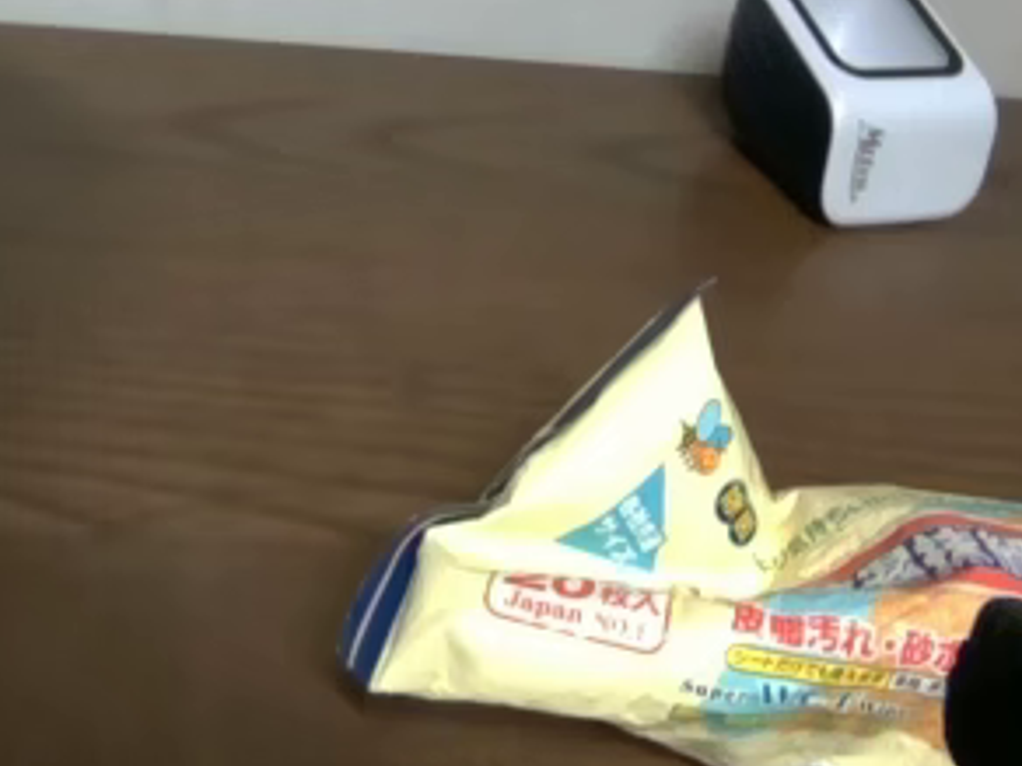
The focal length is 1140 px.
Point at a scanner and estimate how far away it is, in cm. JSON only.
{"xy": [866, 89], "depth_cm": 47.5}
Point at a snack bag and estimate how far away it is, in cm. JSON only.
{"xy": [813, 592], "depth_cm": 24.7}
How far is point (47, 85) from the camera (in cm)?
53.1
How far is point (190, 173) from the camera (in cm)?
47.7
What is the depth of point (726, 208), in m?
0.506
